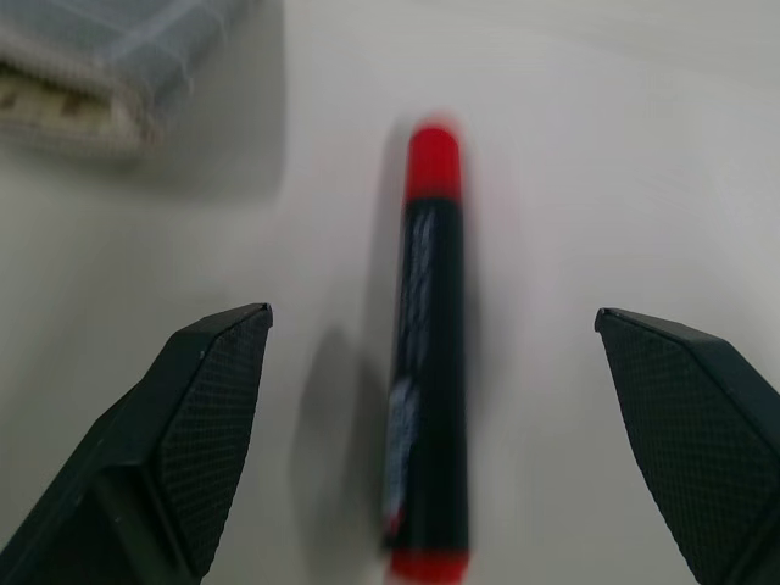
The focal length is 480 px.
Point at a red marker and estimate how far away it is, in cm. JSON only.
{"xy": [428, 354], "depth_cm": 11.7}
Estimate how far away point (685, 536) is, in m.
0.07
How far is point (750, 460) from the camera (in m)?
0.06
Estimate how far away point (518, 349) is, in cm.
13.3
